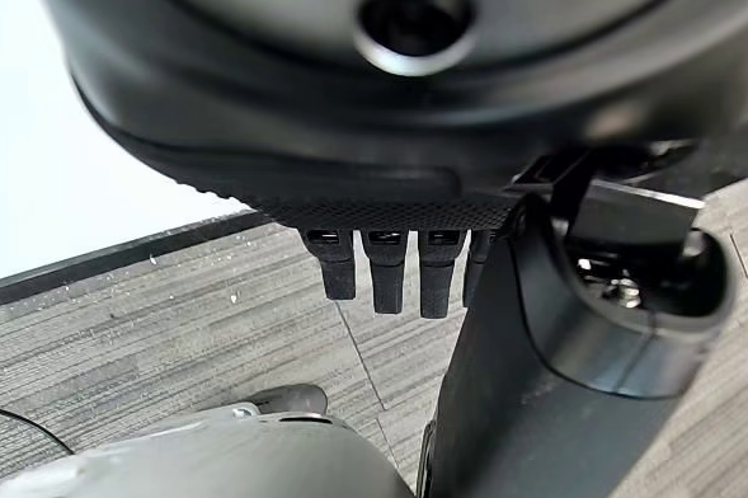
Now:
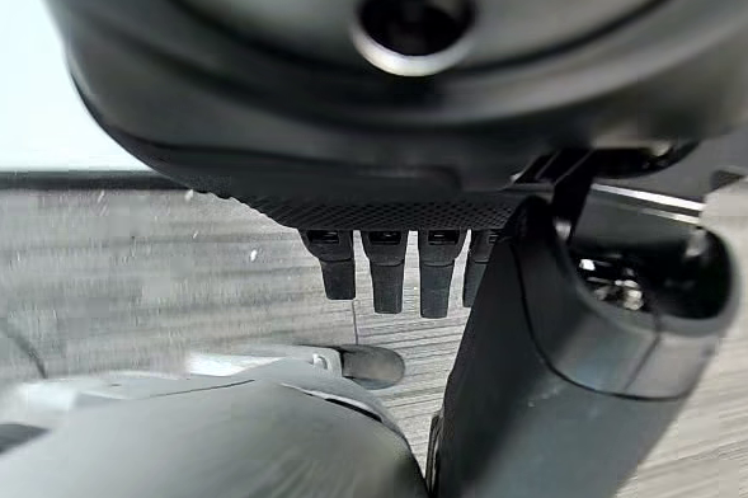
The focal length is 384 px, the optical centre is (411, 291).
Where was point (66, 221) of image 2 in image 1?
[40, 322]
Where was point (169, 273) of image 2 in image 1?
[159, 341]
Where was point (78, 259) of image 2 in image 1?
[64, 355]
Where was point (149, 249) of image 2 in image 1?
[131, 324]
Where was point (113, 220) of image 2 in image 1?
[86, 306]
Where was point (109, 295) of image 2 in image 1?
[107, 379]
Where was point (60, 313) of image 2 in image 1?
[64, 410]
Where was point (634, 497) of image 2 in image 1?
hidden
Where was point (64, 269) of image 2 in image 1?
[54, 369]
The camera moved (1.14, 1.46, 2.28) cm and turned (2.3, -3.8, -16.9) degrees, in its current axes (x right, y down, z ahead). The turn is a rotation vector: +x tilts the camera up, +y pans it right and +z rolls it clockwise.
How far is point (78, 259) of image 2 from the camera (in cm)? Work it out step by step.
Same point in image 1: (64, 355)
Lens distortion: small
Without the rotation = (64, 355) rotated by (-2.3, 3.8, 16.9) degrees = (101, 272)
Shift in x = 101 - 78 = 23 px
Pixels from centre = 101 - 411 = -310 px
Depth = (focal length * move right - pixels from centre * move ahead) / shift = (384 * 1.14 - (-310) * 2.28) / 23 = (437.76 - (-706.8)) / 23 = 1144.56 / 23 = 49.8 cm
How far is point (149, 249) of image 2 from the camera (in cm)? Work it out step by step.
Same point in image 1: (131, 324)
Lens distortion: small
Without the rotation = (131, 324) rotated by (-2.3, 3.8, 16.9) degrees = (168, 262)
Shift in x = 168 - 149 = 19 px
Pixels from centre = 168 - 411 = -243 px
Depth = (focal length * move right - pixels from centre * move ahead) / shift = (384 * 1.14 - (-243) * 2.28) / 19 = (437.76 - (-554.04)) / 19 = 991.8 / 19 = 52.2 cm
